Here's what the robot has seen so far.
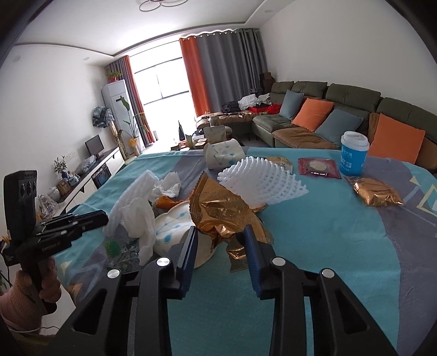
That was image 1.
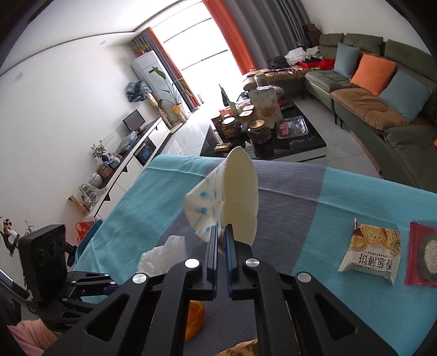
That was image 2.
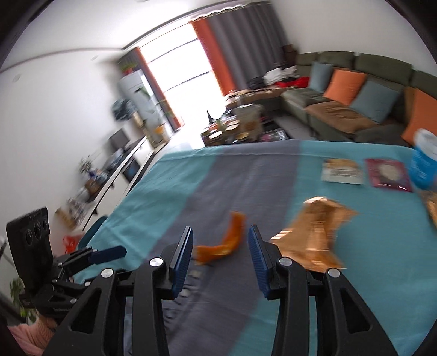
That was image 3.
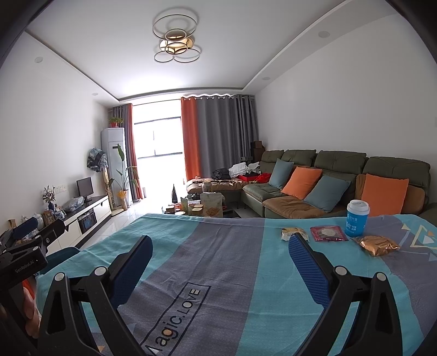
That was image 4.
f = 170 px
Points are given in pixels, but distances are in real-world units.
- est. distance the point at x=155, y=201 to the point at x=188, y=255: 3381 millimeters
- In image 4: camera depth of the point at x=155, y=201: 3421 millimeters
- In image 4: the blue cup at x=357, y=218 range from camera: 276 millimeters
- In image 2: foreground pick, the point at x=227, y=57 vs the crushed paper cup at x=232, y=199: The crushed paper cup at x=232, y=199
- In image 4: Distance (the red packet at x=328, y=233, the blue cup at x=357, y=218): 81 millimeters
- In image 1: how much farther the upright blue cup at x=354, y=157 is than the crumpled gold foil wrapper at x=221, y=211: 96 millimeters
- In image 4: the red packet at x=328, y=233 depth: 324 millimeters
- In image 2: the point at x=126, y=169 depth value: 1815 millimeters
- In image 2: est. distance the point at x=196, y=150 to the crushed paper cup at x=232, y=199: 1957 millimeters
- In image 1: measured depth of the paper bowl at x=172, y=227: 176 millimeters
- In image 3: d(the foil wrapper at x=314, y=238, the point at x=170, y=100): 3953 millimeters
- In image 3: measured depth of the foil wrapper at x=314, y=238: 143 millimeters
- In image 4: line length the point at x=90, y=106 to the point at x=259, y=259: 3674 millimeters
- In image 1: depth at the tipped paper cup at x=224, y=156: 335 millimeters
